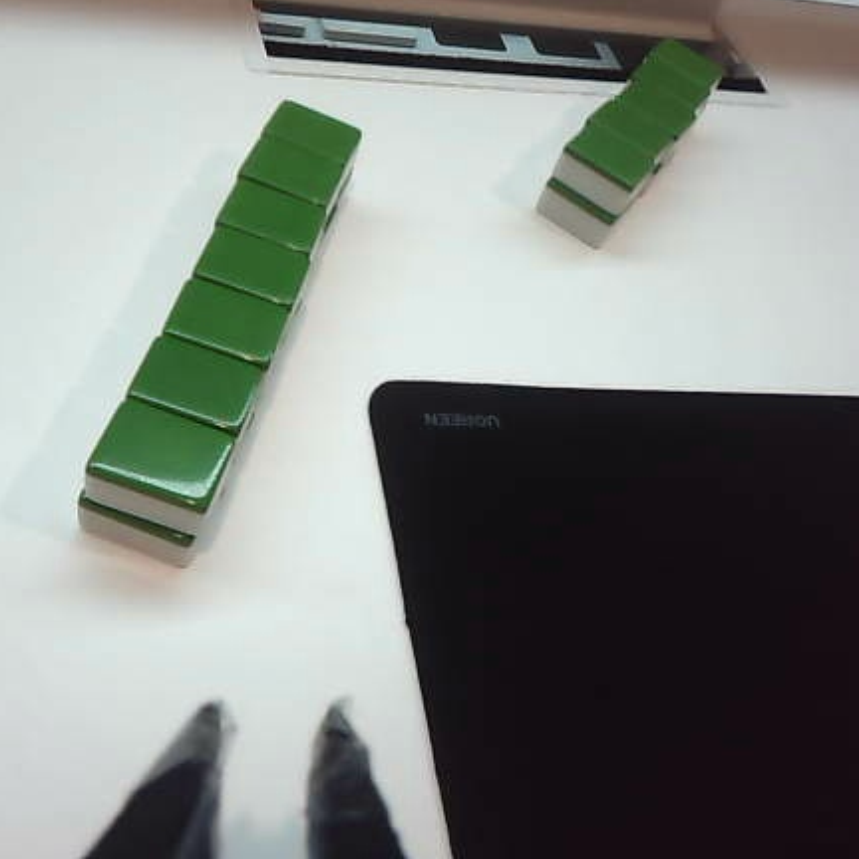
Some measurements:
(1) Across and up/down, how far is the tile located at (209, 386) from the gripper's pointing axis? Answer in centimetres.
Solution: 4.7cm to the left and 8.3cm down
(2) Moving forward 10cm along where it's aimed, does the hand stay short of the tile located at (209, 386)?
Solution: yes
